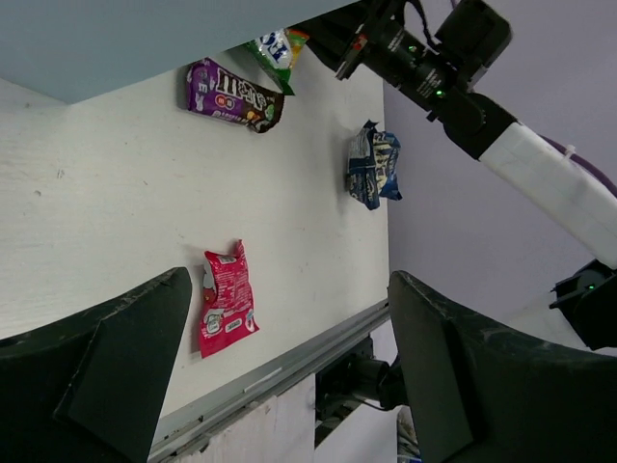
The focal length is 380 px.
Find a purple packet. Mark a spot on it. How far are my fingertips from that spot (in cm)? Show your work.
Where the fingertips would meet: at (287, 277), depth ≈ 14.9 cm
Purple packet: at (231, 95), depth ≈ 36.9 cm
Ahead = object depth - fingertip depth = 36.9 - 14.9 = 22.0 cm
Right of the fingertips ≈ -6.2 cm
Down from the fingertips ≈ -15.4 cm
Straight-line distance = √(ahead² + right² + down²) = √(22.0² + (-6.2)² + (-15.4)²) = 27.6 cm
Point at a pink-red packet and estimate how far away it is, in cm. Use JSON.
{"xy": [227, 301], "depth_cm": 36.5}
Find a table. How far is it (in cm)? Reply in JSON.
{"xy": [96, 202], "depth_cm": 27.6}
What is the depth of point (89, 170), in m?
0.271
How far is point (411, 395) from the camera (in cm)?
11.7
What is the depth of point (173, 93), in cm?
33.3
